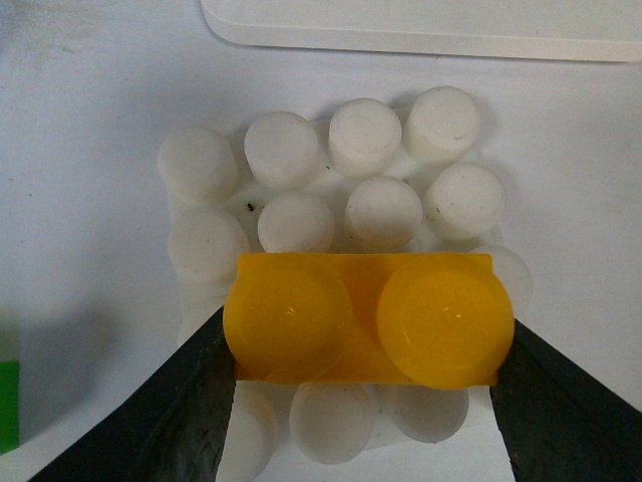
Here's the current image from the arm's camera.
Prompt: What's your best estimate of how long the yellow block at (x=348, y=318) is?
(A) 28 mm
(B) 58 mm
(C) 13 mm
Response: (B) 58 mm

Prompt: Any idea how wide the yellow block at (x=348, y=318) is?
(A) 15 mm
(B) 29 mm
(C) 8 mm
Response: (B) 29 mm

Prompt: the depth at the yellow block at (x=348, y=318)?
(A) 82 mm
(B) 333 mm
(C) 41 mm
(D) 165 mm
Response: (A) 82 mm

